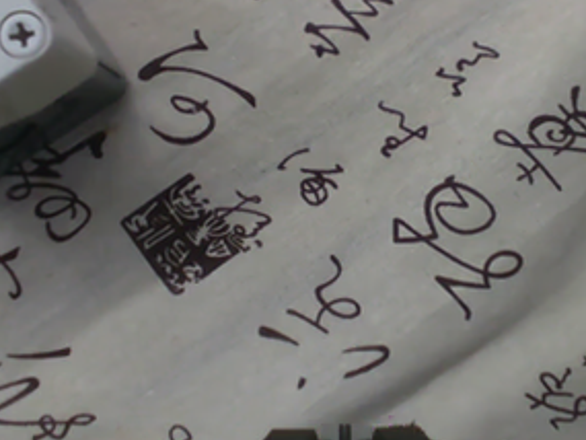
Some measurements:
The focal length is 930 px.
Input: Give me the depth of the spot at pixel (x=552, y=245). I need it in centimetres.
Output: approx. 30.1 centimetres
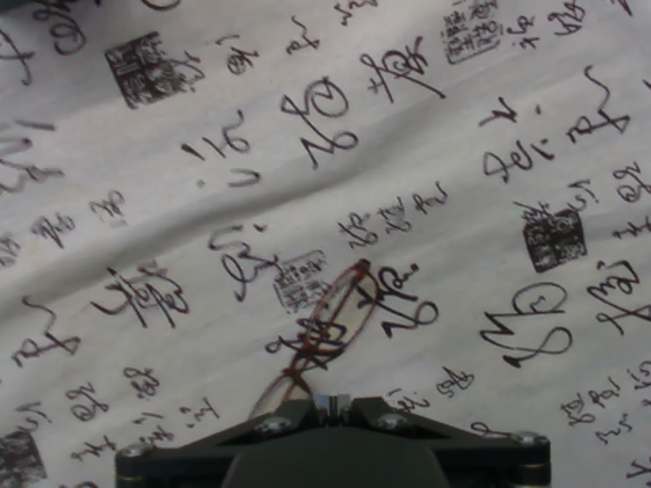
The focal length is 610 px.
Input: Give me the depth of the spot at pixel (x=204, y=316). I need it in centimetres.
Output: approx. 32.7 centimetres
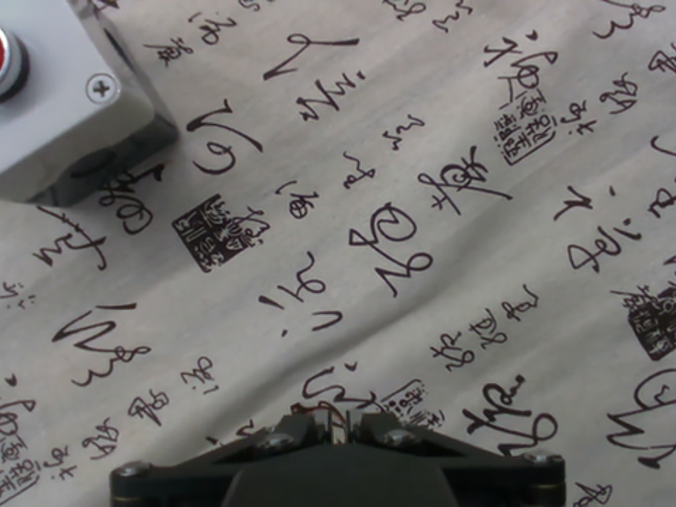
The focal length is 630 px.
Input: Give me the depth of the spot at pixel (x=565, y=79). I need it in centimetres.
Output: approx. 31.4 centimetres
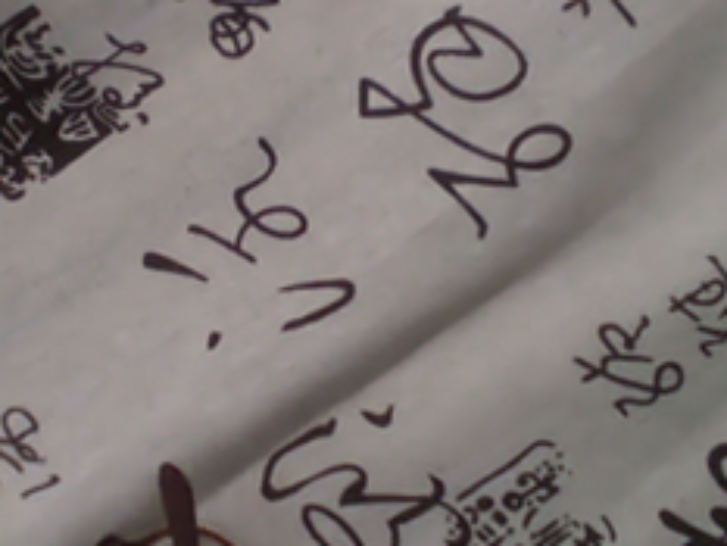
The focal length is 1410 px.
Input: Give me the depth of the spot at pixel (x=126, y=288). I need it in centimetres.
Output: approx. 28.5 centimetres
